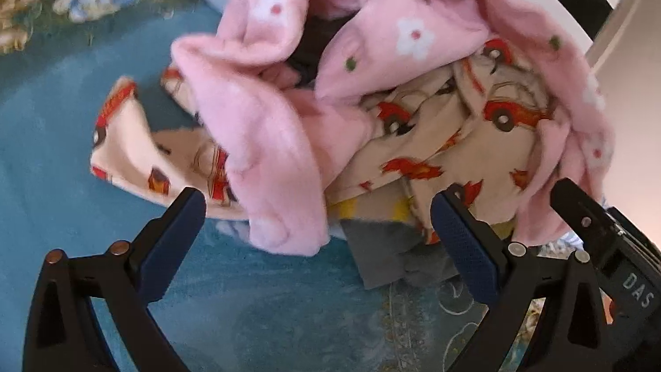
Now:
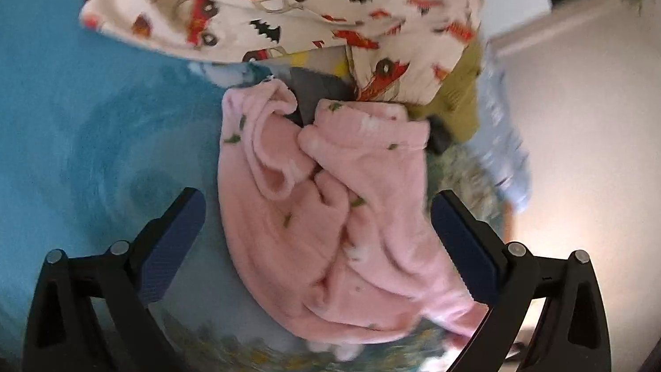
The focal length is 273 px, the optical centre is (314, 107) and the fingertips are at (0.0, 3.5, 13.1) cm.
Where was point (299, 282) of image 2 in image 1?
out of view
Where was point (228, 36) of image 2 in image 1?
[255, 192]
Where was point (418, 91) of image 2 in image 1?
[499, 208]
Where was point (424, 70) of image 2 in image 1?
[500, 181]
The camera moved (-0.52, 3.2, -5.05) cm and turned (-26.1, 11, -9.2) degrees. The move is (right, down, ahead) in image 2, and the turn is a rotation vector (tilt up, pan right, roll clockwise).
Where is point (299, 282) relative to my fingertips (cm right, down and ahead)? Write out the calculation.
In image 1: out of view, so can't triangulate
Depth by eye ≈ 22.3 cm
Right of the camera ≈ -1.4 cm
Down from the camera ≈ 16.8 cm
Offset = (right, down, depth) − fingertips = (-1.4, 16.8, 22.3) − (0.0, 3.5, 13.1) = (-1.4, 13.3, 9.2) cm
Is that point where the fingertips would close? no
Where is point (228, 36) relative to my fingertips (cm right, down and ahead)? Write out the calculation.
In image 1: (255, 192)
Lens distortion: too large to triangulate
Depth by eye ≈ 29.8 cm
Right of the camera ≈ -9.9 cm
Down from the camera ≈ -8.2 cm
Offset = (right, down, depth) − fingertips = (-9.9, -8.2, 29.8) − (0.0, 3.5, 13.1) = (-9.9, -11.7, 16.7) cm
Is that point where the fingertips would close? no
